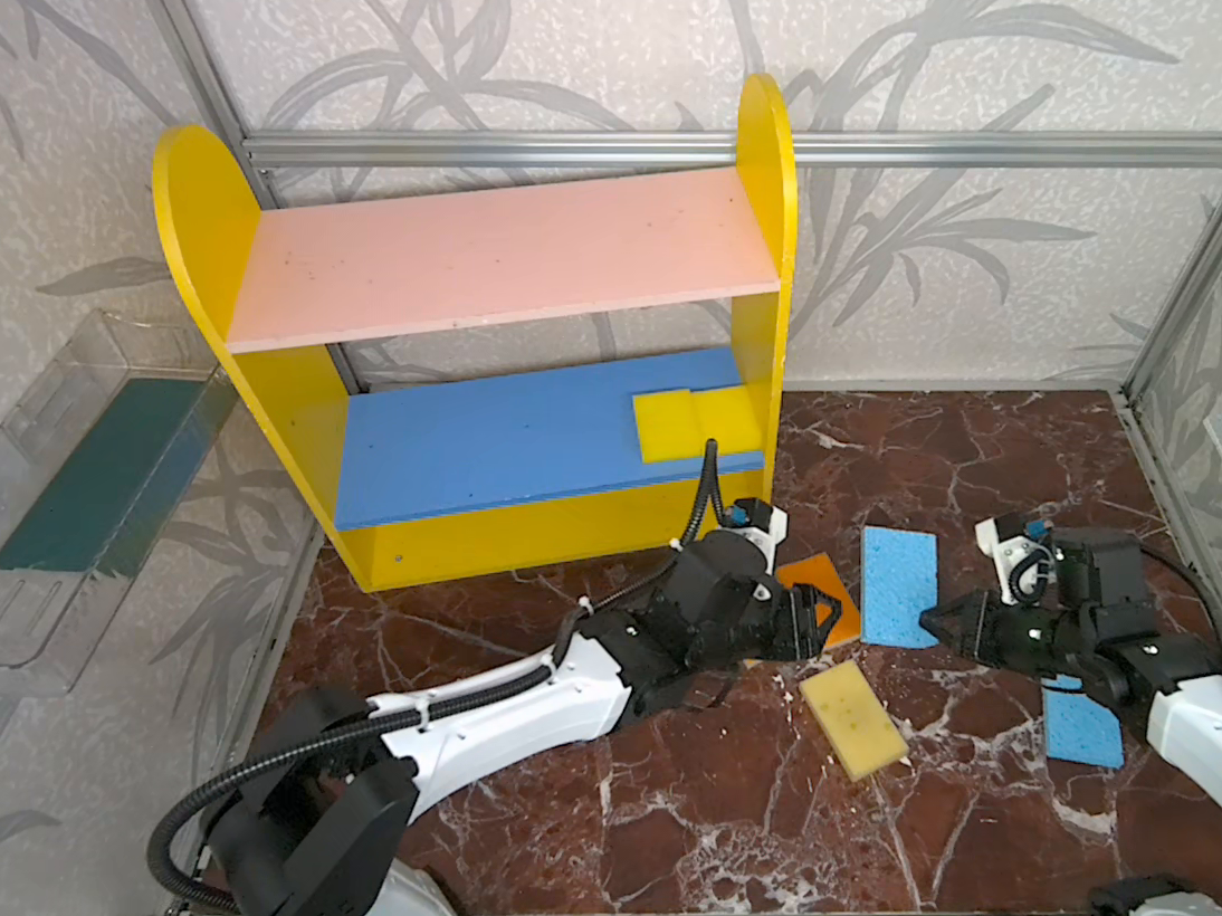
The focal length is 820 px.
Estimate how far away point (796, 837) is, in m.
0.832
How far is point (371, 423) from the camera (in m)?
0.995
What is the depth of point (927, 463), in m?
1.155
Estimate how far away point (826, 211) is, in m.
1.059
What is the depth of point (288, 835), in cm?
45.4
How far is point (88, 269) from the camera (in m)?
0.757
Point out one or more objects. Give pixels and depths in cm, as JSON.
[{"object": "yellow sponge", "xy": [669, 430], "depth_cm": 96.3}, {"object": "pale yellow sponge", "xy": [843, 709], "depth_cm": 90.2}]
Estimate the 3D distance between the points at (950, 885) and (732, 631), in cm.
36.8
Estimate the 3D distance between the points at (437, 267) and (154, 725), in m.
0.556
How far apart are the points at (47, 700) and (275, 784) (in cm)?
43.3
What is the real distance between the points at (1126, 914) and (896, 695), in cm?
32.0
